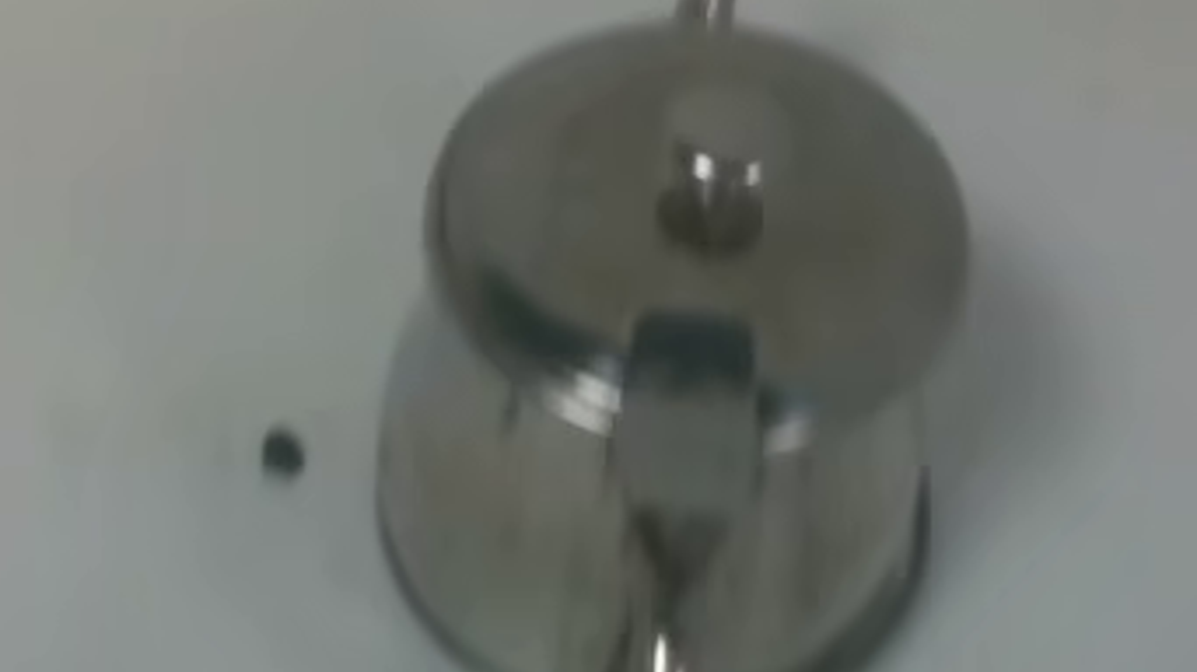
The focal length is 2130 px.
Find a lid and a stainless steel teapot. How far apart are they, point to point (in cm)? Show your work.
Lid: at (687, 162), depth ≈ 27.6 cm
Stainless steel teapot: at (698, 232), depth ≈ 27.3 cm
Gap in the image plane ≈ 1.0 cm
Depth gap = 27.6 − 27.3 = 0.3 cm
Distance = √(gap in the image plane² + depth gap²) = √(1.0² + 0.3²) = 1.0 cm
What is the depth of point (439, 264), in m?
0.28
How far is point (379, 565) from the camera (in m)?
0.37
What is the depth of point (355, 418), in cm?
37.8
